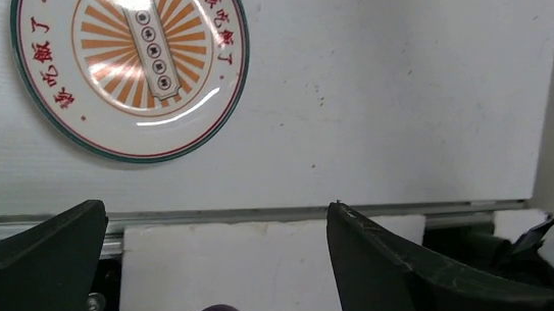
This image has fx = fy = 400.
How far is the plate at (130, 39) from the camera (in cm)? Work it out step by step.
Real span ≈ 17.6 cm
Opposite edges: (12, 39), (247, 39)
Span in the image = 247 - 12 = 235 px
Distance = focal length × real span / span in the image = 400 × 17.6 / 235 = 30.0 cm
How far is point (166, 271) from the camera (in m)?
0.339
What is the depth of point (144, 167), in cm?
32.1
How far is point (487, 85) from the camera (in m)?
0.588
